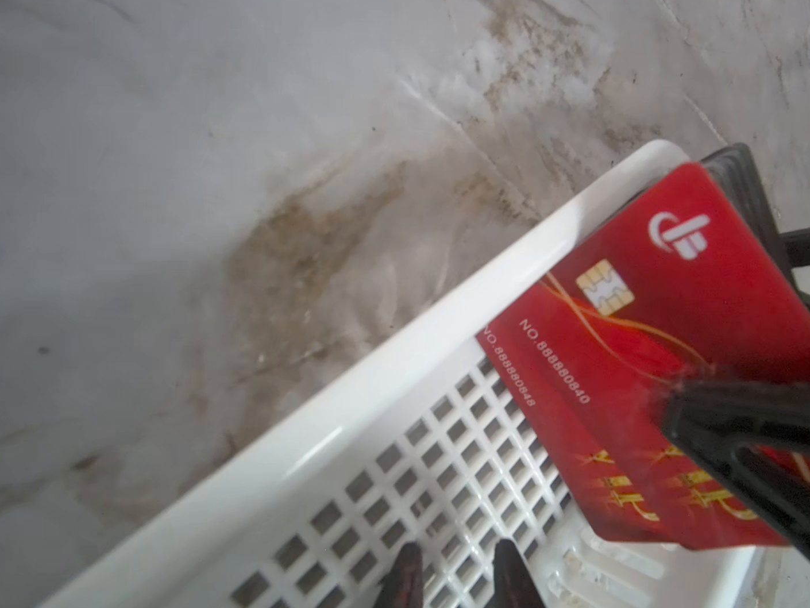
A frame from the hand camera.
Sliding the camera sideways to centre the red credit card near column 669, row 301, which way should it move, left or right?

right

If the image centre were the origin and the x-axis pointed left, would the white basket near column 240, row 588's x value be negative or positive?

positive

